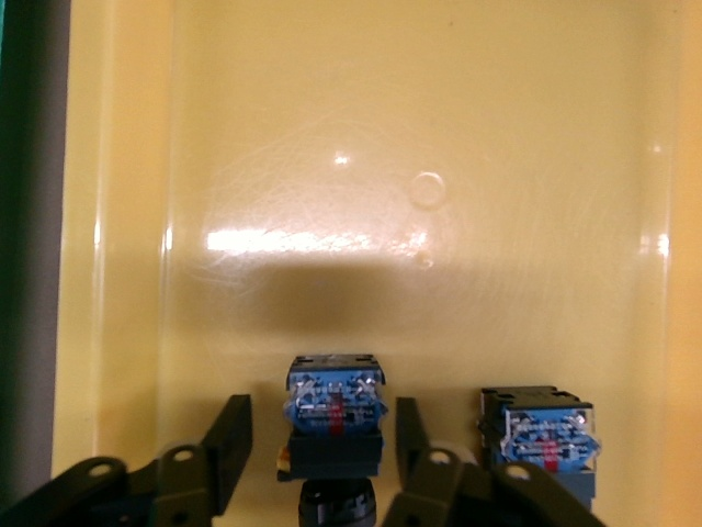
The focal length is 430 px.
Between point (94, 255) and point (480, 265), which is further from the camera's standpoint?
point (480, 265)

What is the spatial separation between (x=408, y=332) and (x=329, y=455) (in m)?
0.059

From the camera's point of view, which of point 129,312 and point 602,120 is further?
point 602,120

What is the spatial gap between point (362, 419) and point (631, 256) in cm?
13.8

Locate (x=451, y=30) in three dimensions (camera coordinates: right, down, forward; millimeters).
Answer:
(42, -101, 181)

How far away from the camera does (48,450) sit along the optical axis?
17.2 cm

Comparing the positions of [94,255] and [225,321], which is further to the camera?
[225,321]

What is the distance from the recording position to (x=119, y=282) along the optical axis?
15.5 cm

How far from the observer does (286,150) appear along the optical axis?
17.7 centimetres

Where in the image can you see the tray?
(329,165)

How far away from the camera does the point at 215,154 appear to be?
0.576 feet

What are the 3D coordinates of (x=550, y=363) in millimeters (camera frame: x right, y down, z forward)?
(86, 43, 184)

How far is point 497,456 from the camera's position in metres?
0.161

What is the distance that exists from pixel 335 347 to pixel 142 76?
0.130 m

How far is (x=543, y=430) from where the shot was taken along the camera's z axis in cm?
15.5

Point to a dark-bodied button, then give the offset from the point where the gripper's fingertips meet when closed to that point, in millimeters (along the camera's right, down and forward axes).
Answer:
(336,412), offset (5, -8, -14)

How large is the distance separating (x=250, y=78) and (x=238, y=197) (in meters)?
0.050

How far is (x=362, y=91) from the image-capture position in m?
0.179

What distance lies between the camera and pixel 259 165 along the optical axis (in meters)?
0.177
